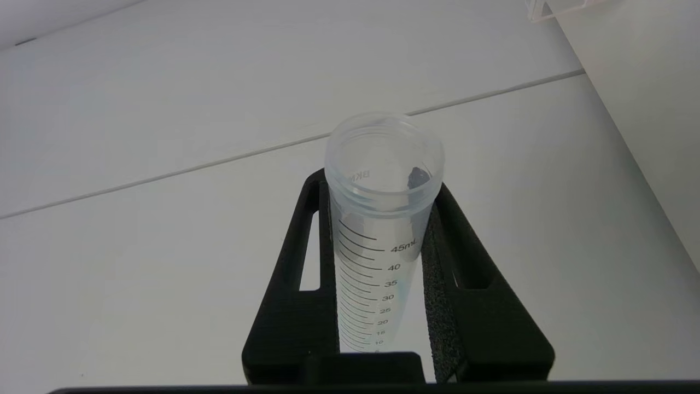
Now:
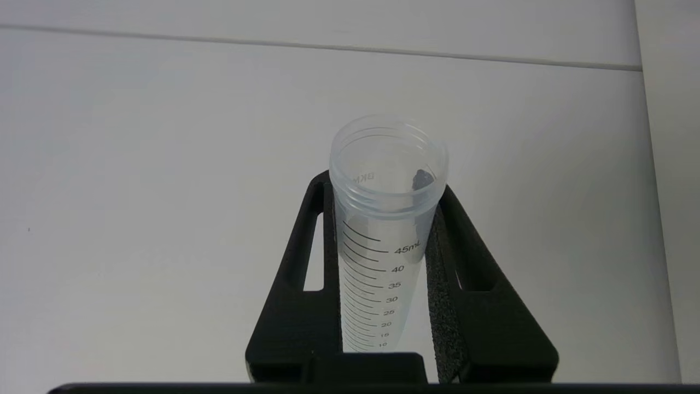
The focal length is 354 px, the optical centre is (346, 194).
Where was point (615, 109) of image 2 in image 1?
[579, 112]
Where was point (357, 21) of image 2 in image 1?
[323, 114]
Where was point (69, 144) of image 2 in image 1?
[113, 288]
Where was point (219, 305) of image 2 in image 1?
out of view
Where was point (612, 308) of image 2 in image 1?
[652, 309]
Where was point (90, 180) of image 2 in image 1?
[133, 315]
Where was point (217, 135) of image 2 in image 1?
[229, 246]
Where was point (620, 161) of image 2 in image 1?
[602, 158]
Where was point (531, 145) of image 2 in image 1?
[509, 170]
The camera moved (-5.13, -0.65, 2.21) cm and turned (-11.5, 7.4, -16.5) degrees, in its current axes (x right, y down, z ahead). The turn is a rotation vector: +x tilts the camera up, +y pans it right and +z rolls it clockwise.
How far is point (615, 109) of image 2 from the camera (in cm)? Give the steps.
Same point in image 1: (579, 112)
Lens distortion: small
With the camera's turn undone = (579, 112) rotated by (11.5, -7.4, 16.5) degrees = (550, 106)
Shift in x = 550 - 615 = -65 px
Pixels from centre = 550 - 346 = 204 px
Depth = (focal length · move right - pixels from centre · move ahead) / shift = (354 · (-5.13) - 204 · 2.21) / (-65) = (-1816.02 - 450.84) / (-65) = -2266.86 / (-65) = 34.9 cm
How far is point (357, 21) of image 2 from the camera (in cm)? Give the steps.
Same point in image 1: (323, 114)
Lens distortion: small
With the camera's turn undone = (323, 114) rotated by (11.5, -7.4, 16.5) degrees = (310, 23)
Shift in x = 310 - 357 = -47 px
Pixels from centre = 310 - 346 = -36 px
Depth = (focal length · move right - pixels from centre · move ahead) / shift = (354 · (-5.13) - (-36) · 2.21) / (-47) = (-1816.02 - (-79.56)) / (-47) = -1736.46 / (-47) = 36.9 cm
